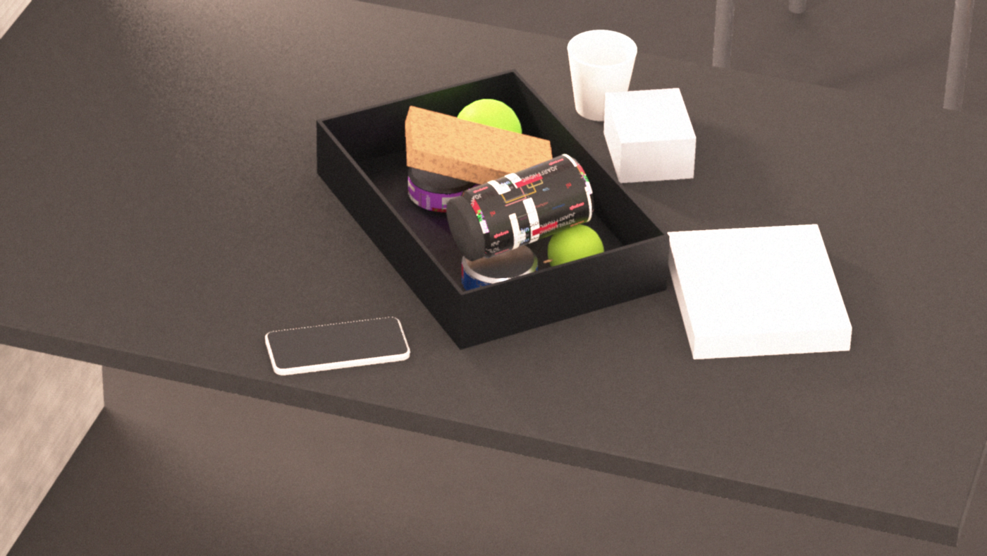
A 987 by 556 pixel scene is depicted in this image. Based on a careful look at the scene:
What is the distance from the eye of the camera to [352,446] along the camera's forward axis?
193.41 inches

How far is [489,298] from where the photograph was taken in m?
3.821

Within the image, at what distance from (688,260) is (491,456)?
103.1 centimetres

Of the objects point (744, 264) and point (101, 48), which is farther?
point (101, 48)

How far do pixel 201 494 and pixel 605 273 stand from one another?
1120 mm

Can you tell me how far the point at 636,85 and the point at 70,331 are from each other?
2.710 ft

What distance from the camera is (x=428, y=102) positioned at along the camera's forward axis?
13.546 ft

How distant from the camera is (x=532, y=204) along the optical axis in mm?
3859

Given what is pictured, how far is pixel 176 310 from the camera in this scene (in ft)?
12.766

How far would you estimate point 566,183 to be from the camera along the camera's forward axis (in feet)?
12.704

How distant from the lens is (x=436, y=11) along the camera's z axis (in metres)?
5.853

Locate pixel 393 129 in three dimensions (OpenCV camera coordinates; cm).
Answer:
(-11.8, -17.5, 412.7)

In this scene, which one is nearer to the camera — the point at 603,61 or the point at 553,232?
the point at 553,232

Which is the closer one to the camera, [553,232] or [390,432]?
[553,232]

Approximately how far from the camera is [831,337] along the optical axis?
384.2cm

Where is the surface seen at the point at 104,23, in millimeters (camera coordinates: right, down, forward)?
(-487, -318, 4373)

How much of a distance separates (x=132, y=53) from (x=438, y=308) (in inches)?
26.27
